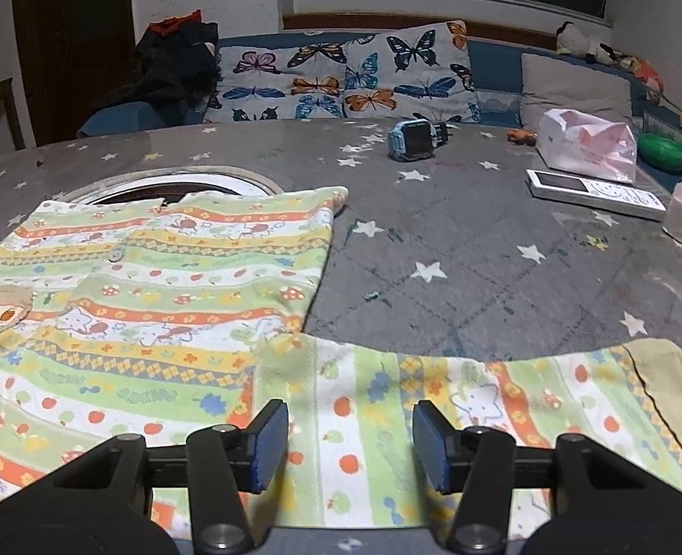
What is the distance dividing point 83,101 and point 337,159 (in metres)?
2.436

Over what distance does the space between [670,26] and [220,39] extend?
7.936 feet

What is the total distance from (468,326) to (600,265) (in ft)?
0.474

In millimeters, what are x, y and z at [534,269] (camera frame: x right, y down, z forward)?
(138, -7, 289)

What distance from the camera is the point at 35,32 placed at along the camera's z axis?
1.823 meters

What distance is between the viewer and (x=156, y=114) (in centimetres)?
150.4

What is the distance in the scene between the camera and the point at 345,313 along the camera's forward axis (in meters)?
0.254

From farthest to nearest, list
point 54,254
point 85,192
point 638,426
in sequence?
point 85,192, point 54,254, point 638,426

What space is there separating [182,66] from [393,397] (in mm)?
1810

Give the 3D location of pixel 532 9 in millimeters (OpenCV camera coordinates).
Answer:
(1162, -1680, 2115)

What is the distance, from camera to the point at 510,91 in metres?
1.837

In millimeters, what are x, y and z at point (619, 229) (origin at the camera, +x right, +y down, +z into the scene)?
(262, -49, 347)

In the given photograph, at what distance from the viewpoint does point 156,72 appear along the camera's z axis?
1430 mm

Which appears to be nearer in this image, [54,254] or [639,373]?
[639,373]

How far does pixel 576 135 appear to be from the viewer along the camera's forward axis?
429 mm

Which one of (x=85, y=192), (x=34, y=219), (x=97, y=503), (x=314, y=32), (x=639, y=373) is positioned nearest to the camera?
(x=97, y=503)

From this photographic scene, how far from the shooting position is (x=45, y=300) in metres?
0.268

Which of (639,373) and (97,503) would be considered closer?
(97,503)

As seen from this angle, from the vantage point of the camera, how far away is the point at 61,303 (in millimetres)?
265

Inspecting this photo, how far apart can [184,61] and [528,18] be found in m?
1.994

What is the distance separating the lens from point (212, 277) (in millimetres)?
286

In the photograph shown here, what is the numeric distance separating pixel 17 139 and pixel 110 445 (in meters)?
3.089

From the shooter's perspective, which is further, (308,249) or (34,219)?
(34,219)
